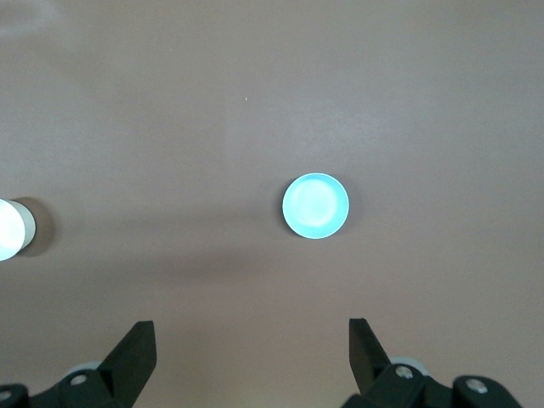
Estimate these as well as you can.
Give me the width of the blue bowl, please.
[A] 4.8 inches
[B] 9.7 inches

[A]

